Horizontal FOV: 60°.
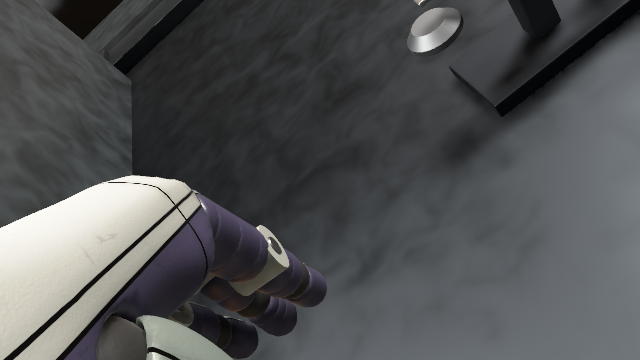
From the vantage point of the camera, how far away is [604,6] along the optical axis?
1.702 ft

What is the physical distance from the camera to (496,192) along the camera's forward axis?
0.496 metres

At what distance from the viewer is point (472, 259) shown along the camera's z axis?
1.548 feet

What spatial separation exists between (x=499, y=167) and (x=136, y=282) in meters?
0.464

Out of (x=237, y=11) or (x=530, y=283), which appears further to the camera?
(x=237, y=11)

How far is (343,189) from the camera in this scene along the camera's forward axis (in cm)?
62.7

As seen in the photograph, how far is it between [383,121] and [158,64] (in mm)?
794

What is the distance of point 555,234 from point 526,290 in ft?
0.169

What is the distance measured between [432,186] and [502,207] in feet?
0.268

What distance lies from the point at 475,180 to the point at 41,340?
48.7cm

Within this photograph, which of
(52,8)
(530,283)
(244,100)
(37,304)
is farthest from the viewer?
(52,8)

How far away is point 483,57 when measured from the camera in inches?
22.89

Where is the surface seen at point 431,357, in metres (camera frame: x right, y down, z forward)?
(0.089, 0.142, 0.443)

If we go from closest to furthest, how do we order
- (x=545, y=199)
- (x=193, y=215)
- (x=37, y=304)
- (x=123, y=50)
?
(x=37, y=304) → (x=193, y=215) → (x=545, y=199) → (x=123, y=50)

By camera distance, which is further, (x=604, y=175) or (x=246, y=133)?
(x=246, y=133)

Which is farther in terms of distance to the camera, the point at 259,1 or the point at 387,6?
the point at 259,1

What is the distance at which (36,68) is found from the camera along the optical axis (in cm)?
97.9

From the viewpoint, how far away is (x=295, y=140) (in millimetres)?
745

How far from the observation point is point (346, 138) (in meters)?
0.678

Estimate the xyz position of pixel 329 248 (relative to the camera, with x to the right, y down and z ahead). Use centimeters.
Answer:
(1.0, 7.2, 58.6)

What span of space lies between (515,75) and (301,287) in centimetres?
42.6

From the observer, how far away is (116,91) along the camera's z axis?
1209mm

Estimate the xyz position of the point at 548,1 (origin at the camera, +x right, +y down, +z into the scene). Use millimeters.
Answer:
(216, -169, 524)
